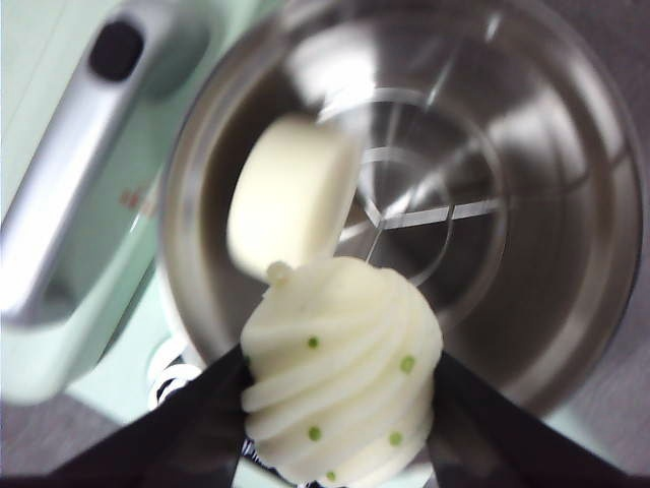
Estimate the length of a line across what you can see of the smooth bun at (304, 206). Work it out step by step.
True size ≈ 4.4 cm
Edges: (236, 182), (346, 221)
Size in pixels = √((346 − 236)² + (221 − 182)²) = 117 px
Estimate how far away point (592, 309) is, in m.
0.160
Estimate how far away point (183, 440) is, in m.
0.077
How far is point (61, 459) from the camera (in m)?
0.315
